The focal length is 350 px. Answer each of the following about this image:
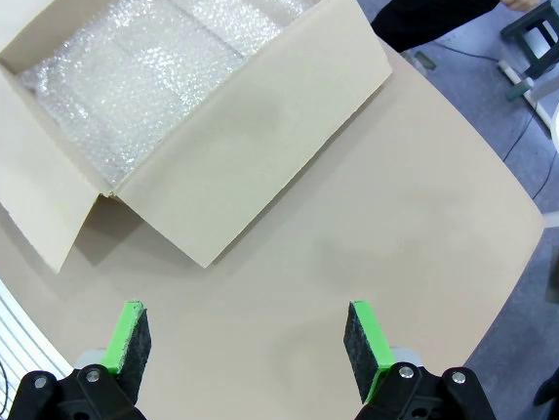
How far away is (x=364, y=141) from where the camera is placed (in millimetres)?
429

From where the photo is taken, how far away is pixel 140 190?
0.308 m

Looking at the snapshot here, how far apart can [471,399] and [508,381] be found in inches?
73.65

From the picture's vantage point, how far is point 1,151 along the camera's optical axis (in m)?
0.316

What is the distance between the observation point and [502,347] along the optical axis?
1.376 meters

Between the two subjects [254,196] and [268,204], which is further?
[268,204]

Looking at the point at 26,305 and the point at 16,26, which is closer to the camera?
the point at 16,26

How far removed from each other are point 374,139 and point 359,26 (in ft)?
0.464

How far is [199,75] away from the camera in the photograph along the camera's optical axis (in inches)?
16.02

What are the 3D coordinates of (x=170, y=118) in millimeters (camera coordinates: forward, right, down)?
(395, -129, -109)

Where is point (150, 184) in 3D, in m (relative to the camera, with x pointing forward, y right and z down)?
(0.311, -0.119, -0.024)

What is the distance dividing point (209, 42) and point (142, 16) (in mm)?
113

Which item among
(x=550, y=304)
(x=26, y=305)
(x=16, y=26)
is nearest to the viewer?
(x=16, y=26)

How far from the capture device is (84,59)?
0.390 metres

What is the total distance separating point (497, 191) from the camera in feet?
1.456

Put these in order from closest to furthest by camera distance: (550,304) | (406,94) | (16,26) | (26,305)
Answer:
(16,26), (26,305), (406,94), (550,304)

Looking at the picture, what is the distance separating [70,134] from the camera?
35.8cm

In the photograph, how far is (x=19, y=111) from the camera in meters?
0.289

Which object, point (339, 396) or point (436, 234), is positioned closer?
point (339, 396)

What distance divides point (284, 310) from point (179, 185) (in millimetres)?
185

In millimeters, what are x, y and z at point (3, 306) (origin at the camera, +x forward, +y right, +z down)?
(352, -365, 124)

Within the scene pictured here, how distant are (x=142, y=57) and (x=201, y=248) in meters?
0.260

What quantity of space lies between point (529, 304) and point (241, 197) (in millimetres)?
1743
